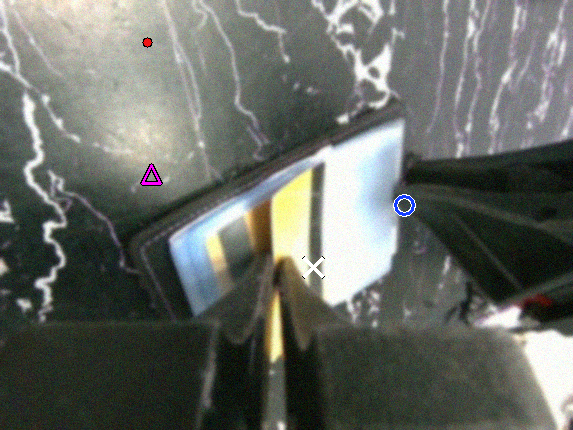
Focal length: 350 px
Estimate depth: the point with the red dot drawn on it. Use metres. Roughly 0.102 m from the viewpoint.
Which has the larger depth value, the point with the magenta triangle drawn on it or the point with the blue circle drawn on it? The point with the blue circle drawn on it is the more distant one.
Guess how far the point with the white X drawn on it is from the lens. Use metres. The depth is 0.179 m.
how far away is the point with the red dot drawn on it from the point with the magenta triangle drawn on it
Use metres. Just about 0.040 m.
